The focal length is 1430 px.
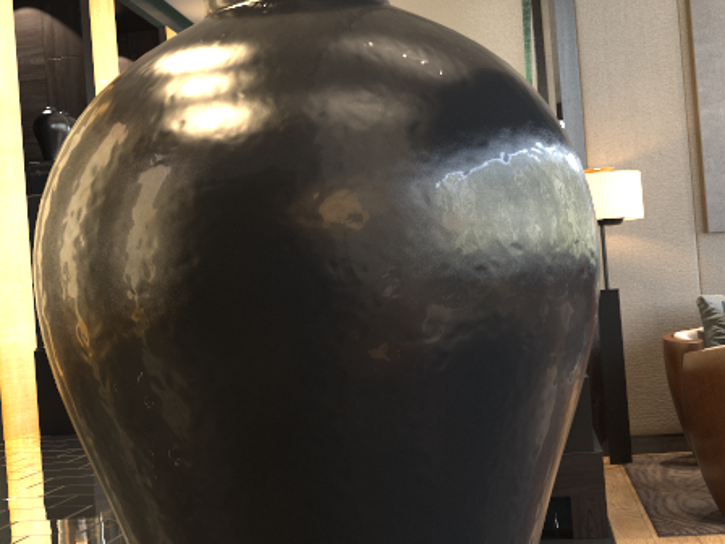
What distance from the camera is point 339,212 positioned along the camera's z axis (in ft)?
2.13

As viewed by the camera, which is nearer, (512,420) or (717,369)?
(512,420)

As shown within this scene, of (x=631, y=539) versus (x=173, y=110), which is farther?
(x=631, y=539)

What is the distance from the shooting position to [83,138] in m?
0.72

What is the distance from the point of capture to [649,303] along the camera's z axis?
22.7 ft

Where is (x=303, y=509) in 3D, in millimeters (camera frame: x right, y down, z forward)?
(-28, 112, 674)

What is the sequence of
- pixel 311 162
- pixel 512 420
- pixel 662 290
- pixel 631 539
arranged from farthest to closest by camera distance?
pixel 662 290 → pixel 631 539 → pixel 512 420 → pixel 311 162

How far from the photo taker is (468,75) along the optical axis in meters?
0.71

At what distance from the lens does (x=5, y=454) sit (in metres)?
9.28

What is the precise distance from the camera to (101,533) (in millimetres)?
5455

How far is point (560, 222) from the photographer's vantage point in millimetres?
708

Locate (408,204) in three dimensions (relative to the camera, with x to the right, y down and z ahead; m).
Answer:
(0.02, -0.03, 0.66)

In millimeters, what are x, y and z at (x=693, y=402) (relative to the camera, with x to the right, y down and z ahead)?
(1093, 432, 4803)

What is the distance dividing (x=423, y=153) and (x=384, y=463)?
0.15 metres

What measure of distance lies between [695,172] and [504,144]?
6.40m

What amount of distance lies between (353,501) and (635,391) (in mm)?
6392

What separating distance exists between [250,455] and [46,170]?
38.9 ft

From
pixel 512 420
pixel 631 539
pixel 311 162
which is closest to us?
pixel 311 162

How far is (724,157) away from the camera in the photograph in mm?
6846

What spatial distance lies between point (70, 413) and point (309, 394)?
16 centimetres

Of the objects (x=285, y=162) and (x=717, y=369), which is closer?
(x=285, y=162)

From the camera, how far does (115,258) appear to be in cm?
68

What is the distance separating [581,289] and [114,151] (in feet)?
0.80
